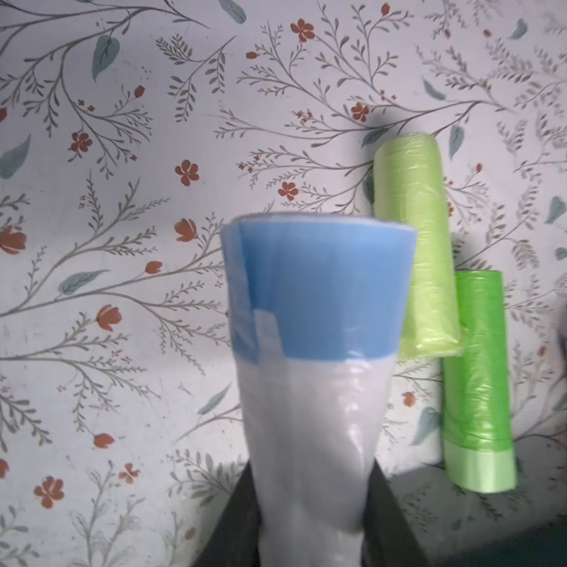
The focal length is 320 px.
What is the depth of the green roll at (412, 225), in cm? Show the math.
Actual size ≈ 14.2 cm
Edge pixels: (402, 135), (427, 356)
Size in the image = √((427 − 402)² + (356 − 135)²) = 222 px
Distance = focal length × actual size ÷ size in the image = 320 × 14.2 ÷ 222 = 20.5 cm
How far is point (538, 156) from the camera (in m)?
0.299
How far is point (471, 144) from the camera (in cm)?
28.3
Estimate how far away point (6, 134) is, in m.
0.206
